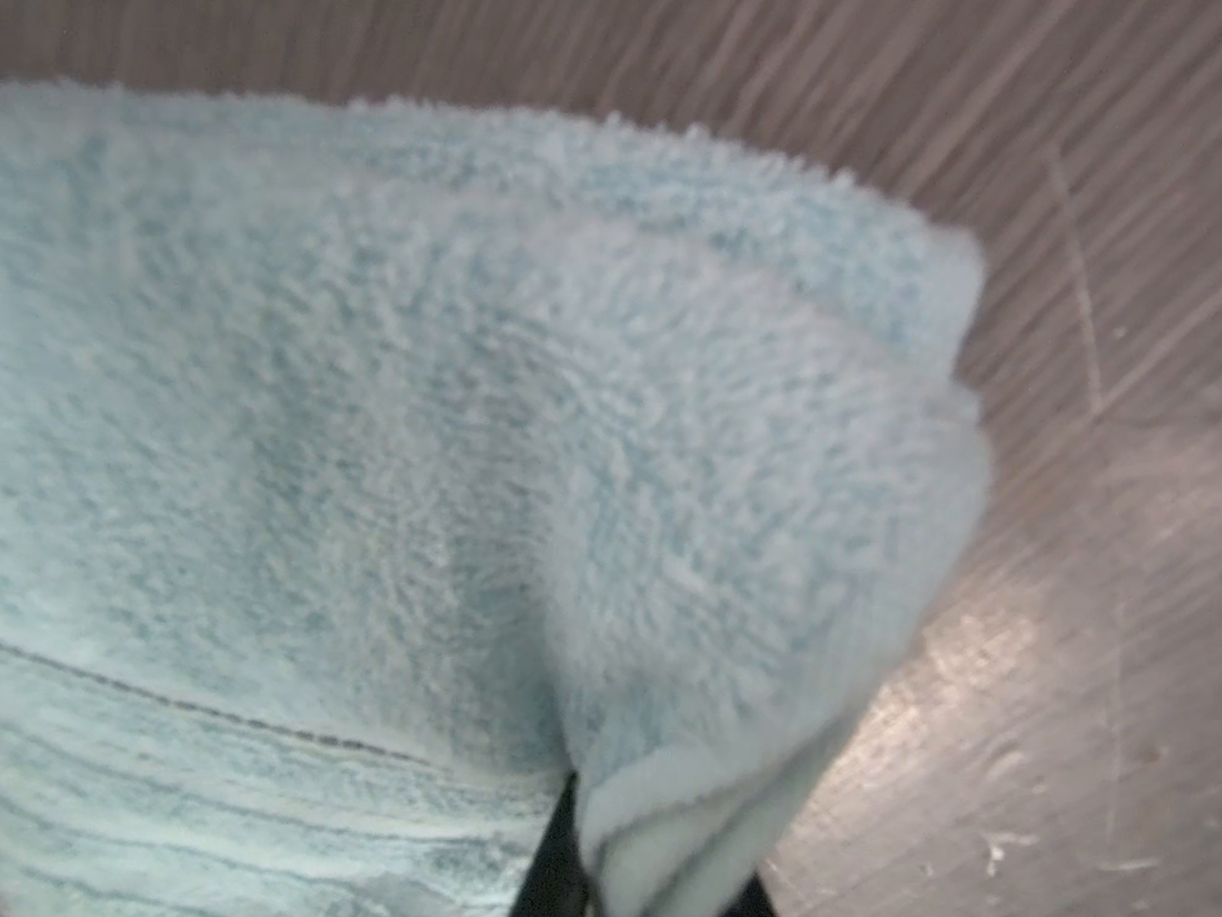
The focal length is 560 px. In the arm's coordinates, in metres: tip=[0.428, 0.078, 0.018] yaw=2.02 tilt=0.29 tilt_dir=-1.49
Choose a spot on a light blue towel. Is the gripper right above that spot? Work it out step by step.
Light blue towel: at (226, 523)
Where the gripper would land: (679, 801)
Gap right in the picture ≈ -0.060 m
Gap up in the picture ≈ 0.049 m
Picture right, in the arm's axes = (cos(yaw), sin(yaw)) = (cos(2.02), sin(2.02)) = (-0.434, 0.901)
Picture up, in the arm's axes = (-sin(yaw), cos(yaw)) = (-0.901, -0.434)
Move = gap right · picture right + gap up · picture up = -0.060 · (-0.434, 0.901) + 0.049 · (-0.901, -0.434) = (-0.018, -0.075) m
Goal = tip + move = (0.428, 0.078) + (-0.018, -0.075) = (0.410, 0.003) m
Distance to move = √((-0.018)² + (-0.075)²) = 0.077 m
Lined up (within 0.02 m)? 0.077 ≥ 0.02, so no
